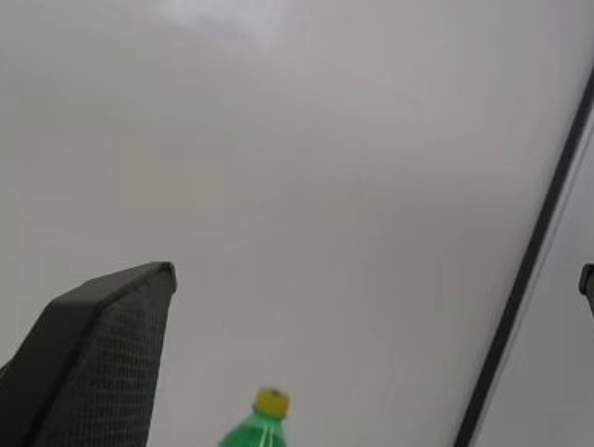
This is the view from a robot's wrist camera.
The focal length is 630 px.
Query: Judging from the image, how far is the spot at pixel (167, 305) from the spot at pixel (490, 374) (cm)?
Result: 97
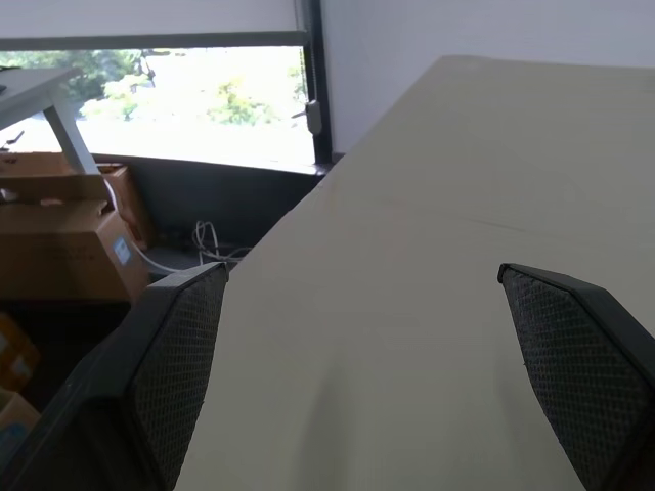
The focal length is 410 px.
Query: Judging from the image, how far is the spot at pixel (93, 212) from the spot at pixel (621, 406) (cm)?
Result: 113
